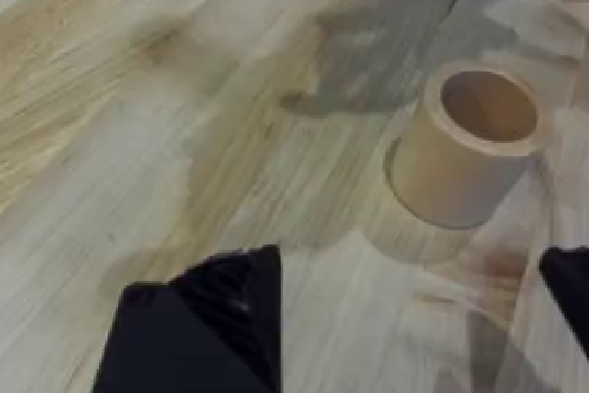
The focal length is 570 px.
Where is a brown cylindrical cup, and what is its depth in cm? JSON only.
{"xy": [467, 146], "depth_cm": 24.2}
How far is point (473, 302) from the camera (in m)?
0.264
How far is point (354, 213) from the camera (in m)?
0.284
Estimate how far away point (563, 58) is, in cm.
36.8
